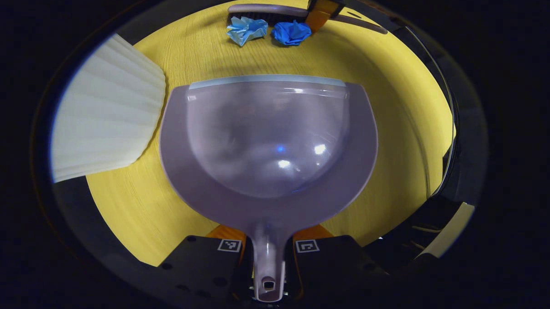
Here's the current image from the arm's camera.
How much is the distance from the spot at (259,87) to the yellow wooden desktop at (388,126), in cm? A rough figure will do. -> 22 centimetres
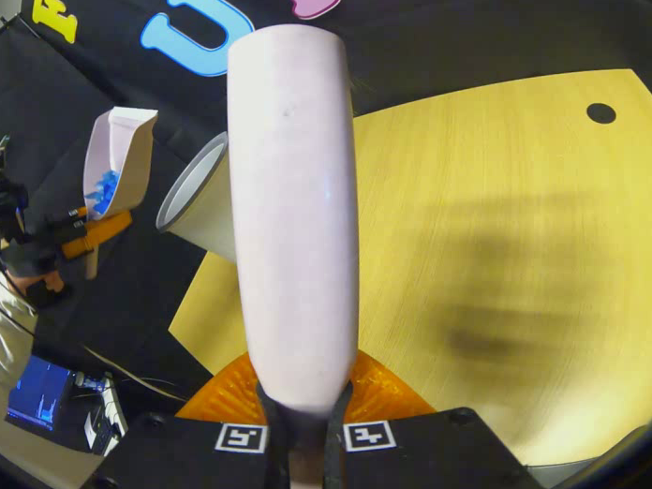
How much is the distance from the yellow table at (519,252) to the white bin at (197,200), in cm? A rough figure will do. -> 45 centimetres
